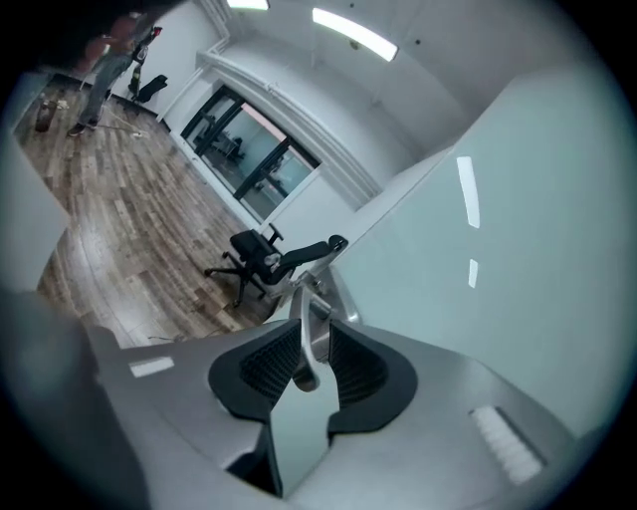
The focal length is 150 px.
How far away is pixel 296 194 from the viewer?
8.258ft

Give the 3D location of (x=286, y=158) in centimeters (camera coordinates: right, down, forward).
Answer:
(-62.9, -173.1, 254.2)

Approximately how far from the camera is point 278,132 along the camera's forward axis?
2385mm

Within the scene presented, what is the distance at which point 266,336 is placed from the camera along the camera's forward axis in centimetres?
7.6

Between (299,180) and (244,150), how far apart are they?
131.7cm

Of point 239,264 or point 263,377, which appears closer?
point 263,377

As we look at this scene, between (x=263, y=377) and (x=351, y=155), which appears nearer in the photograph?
(x=263, y=377)

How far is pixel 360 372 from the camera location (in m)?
0.067

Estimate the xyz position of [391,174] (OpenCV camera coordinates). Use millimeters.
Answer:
(1277, -1339, 2340)

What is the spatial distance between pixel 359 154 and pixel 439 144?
1382 millimetres

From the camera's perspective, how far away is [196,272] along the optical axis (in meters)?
1.110

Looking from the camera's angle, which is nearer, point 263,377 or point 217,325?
point 263,377

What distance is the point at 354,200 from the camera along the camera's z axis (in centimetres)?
255.0

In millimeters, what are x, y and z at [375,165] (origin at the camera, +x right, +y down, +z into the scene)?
(973, -1465, 2306)

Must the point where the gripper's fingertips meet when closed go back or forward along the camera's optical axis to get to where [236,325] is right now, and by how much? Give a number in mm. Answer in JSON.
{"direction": "forward", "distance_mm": 997}

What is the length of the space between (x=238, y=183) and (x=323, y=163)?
1706 mm

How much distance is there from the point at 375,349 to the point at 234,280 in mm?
1684

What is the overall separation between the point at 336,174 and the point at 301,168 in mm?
701

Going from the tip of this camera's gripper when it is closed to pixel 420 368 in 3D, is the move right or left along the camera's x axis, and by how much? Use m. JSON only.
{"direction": "right", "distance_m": 0.049}

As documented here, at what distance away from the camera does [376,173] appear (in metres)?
2.335

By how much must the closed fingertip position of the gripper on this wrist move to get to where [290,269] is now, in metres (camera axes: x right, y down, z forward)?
(-0.271, 0.127, 1.287)

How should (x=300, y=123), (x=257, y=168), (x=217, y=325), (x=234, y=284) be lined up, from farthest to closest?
(x=257, y=168), (x=300, y=123), (x=234, y=284), (x=217, y=325)

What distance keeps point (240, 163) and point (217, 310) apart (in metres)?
2.774

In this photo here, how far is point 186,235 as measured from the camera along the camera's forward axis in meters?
1.240

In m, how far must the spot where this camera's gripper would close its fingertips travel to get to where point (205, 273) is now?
1.517

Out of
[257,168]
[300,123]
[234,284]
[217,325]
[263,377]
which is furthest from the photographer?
[257,168]

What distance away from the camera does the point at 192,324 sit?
2.626ft
